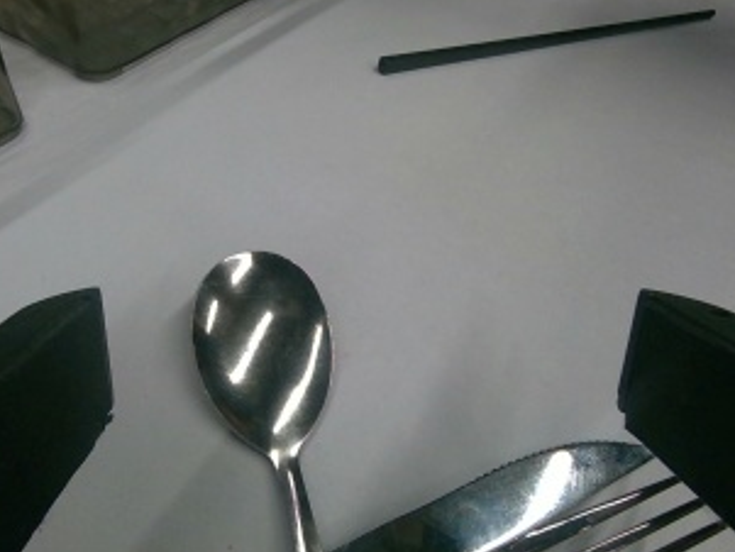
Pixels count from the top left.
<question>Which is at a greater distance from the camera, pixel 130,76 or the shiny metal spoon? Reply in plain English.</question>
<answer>Looks like pixel 130,76.</answer>
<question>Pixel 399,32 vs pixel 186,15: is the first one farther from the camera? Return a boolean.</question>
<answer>True</answer>
